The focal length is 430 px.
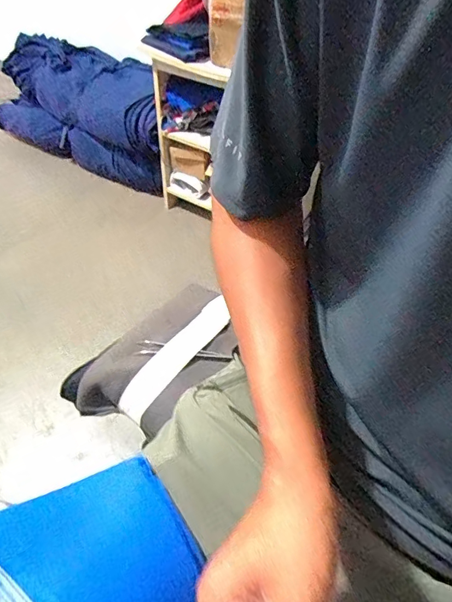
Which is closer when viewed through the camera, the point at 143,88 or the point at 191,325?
the point at 191,325

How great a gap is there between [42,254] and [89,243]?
16.5cm

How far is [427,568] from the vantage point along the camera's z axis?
1.129 feet

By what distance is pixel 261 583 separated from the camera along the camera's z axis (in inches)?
9.59

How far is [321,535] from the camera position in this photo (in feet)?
0.836

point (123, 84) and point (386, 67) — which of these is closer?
point (386, 67)

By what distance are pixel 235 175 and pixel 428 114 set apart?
14.9 centimetres

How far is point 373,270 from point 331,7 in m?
0.155

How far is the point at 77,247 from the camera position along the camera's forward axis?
1.540m

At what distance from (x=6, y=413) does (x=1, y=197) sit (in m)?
0.902

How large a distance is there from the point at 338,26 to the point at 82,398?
52.1 cm

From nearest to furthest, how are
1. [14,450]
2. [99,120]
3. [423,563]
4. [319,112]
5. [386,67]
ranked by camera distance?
[386,67] → [319,112] → [423,563] → [14,450] → [99,120]

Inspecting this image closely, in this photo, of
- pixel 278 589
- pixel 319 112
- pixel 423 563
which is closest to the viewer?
pixel 278 589

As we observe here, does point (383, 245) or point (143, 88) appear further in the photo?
point (143, 88)

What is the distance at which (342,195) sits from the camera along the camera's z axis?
28.8 cm

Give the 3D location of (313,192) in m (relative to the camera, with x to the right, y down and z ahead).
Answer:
(0.064, -0.079, 0.310)

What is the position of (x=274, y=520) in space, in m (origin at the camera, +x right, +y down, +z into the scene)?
(0.029, 0.129, 0.260)

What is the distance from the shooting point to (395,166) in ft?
0.790

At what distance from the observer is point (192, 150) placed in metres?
1.360

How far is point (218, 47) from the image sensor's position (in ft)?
3.254

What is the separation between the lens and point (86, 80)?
157.8cm

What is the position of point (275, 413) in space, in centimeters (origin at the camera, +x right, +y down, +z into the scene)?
(3.4, 7.6, 29.8)

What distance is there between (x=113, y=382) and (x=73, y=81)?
1.423 m
